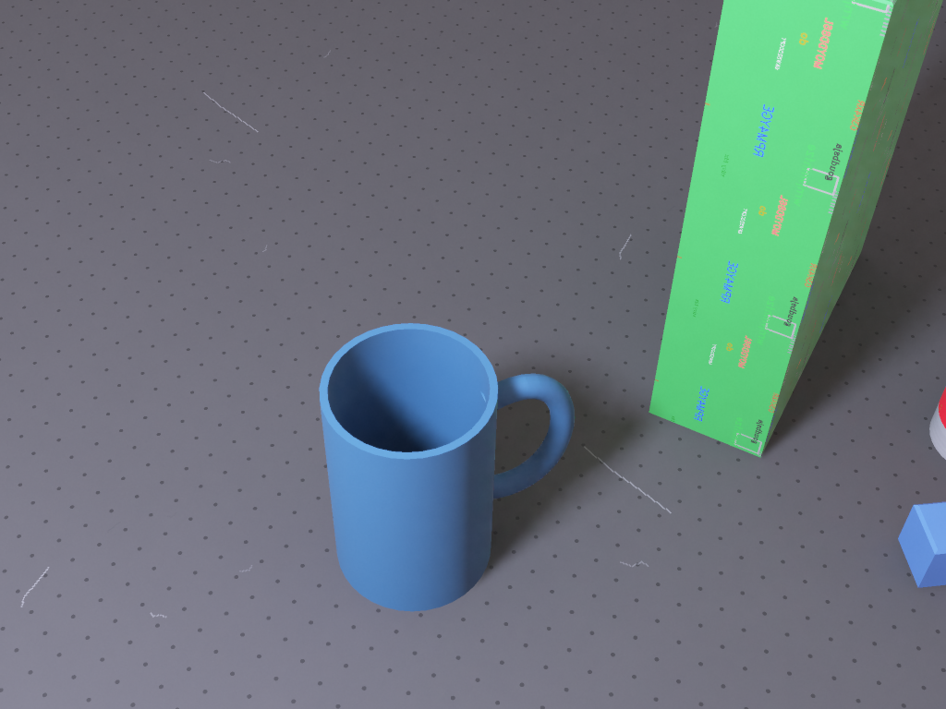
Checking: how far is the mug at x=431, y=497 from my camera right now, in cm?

About 47.3 centimeters from the camera.

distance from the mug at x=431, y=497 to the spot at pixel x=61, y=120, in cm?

About 39.3 centimeters, straight-line.

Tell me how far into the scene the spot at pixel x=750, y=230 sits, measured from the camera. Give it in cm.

Maybe 50.0 centimeters.

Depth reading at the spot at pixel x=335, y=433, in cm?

That's 46.3 centimeters.

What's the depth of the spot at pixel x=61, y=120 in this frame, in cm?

The depth is 74.0 centimeters.

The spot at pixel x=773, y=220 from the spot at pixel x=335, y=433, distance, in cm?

Somewhere around 18.3 centimeters.

